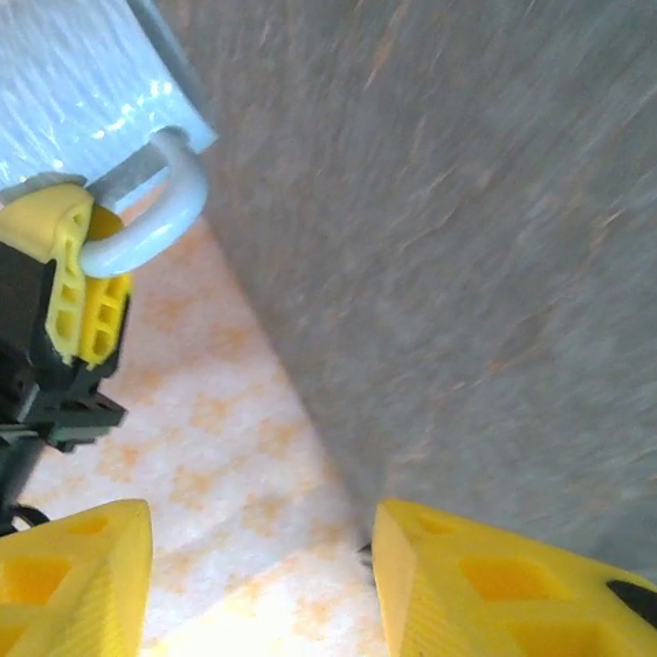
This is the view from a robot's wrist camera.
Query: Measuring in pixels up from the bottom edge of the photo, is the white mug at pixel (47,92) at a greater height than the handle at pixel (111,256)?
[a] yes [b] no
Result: a
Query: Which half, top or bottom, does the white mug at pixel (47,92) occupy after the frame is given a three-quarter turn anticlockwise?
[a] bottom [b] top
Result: b
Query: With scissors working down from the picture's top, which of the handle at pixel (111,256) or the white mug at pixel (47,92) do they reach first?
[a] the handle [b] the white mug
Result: b
